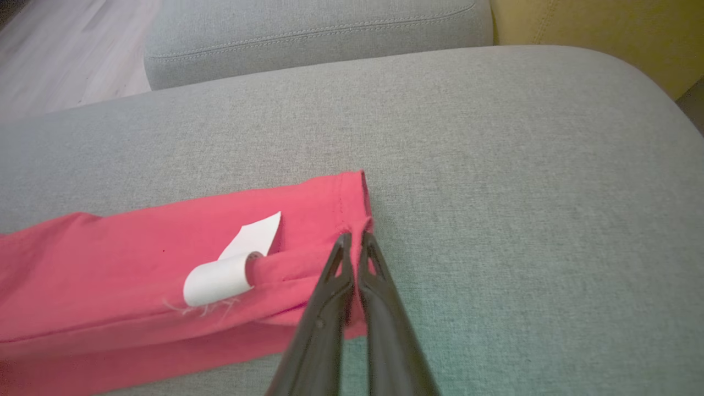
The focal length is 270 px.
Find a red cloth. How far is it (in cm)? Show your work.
Position in the image: (91, 254)
Endpoints: (170, 204), (195, 370)
Apparent size = sqrt((195 - 170)^2 + (370 - 204)^2) = 168 px
True size ≈ 10.9 cm
Distance = focal length * true size / apparent size = 270 * 10.9 / 168 = 17.5 cm
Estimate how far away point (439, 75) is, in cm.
25.2
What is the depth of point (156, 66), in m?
0.408
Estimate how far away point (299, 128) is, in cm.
23.0
